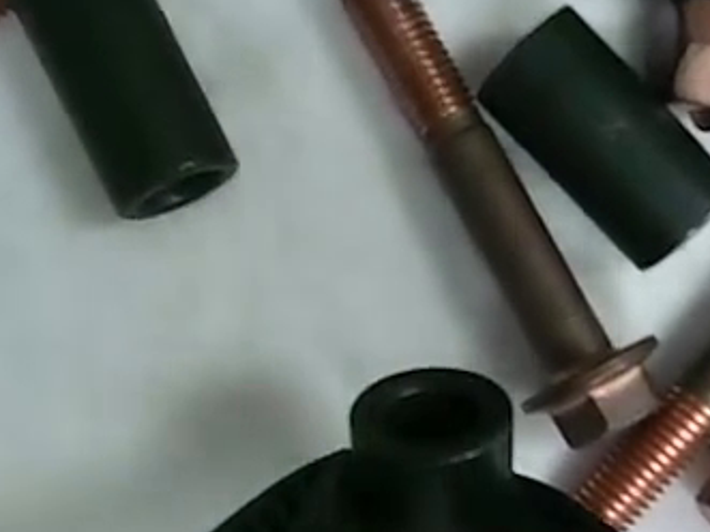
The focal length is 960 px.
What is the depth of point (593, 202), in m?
0.14
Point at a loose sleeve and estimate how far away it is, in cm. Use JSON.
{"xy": [599, 138], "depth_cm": 13.3}
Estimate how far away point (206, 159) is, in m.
0.14
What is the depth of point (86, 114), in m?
0.14
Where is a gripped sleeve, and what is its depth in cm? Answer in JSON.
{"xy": [434, 425], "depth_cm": 12.5}
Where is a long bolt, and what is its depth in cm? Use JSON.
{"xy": [503, 194], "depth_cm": 13.9}
